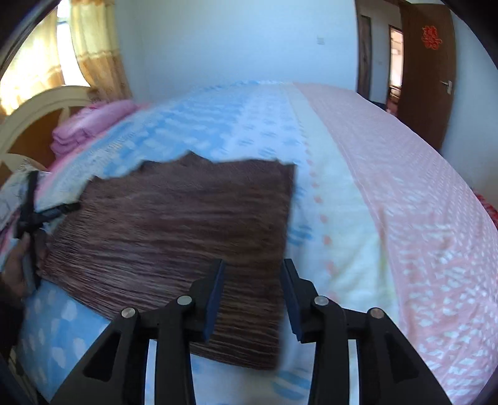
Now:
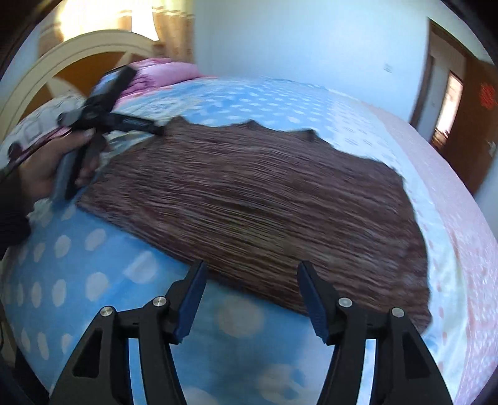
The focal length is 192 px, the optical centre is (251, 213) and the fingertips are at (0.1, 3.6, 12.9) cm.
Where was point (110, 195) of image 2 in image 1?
[53, 264]
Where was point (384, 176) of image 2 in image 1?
[257, 175]
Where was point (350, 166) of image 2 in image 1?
[215, 179]
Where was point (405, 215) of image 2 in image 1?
[267, 219]
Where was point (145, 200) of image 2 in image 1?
[68, 264]
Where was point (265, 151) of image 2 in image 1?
[138, 196]
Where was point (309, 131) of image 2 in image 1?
[189, 153]
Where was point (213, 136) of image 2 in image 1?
[112, 191]
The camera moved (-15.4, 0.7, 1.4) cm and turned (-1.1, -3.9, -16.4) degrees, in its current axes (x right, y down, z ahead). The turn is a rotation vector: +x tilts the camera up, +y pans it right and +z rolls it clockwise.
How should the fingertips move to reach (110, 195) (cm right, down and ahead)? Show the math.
In image 1: (53, 264)
Lens distortion: too large to triangulate
Estimated depth ≈ 18.6 cm
Right of the camera ≈ -17.1 cm
Down from the camera ≈ -2.2 cm
Offset = (right, down, depth) - fingertips = (-17.1, -2.2, 18.6) - (0.1, 3.6, 12.9) = (-17.2, -5.8, 5.7) cm
If I closed now, would that point be between the fingertips? no
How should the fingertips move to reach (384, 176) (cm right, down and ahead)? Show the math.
In image 1: (257, 175)
Lens distortion: too large to triangulate
Estimated depth ≈ 22.5 cm
Right of the camera ≈ 19.4 cm
Down from the camera ≈ -5.5 cm
Offset = (right, down, depth) - fingertips = (19.4, -5.5, 22.5) - (0.1, 3.6, 12.9) = (19.3, -9.1, 9.6) cm
If I closed now, would that point be between the fingertips? no
